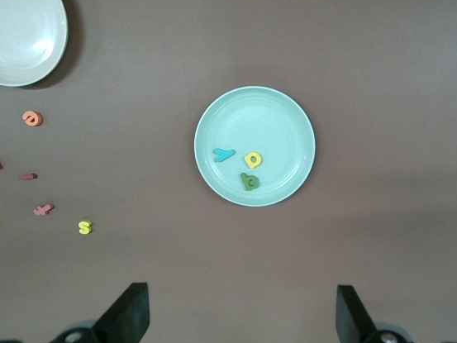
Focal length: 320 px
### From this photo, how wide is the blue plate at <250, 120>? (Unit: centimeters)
19.8 cm

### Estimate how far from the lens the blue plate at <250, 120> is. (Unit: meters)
0.534 m

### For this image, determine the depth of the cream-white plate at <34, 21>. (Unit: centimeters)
51.6 cm

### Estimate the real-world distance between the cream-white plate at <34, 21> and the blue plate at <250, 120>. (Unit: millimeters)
386 mm

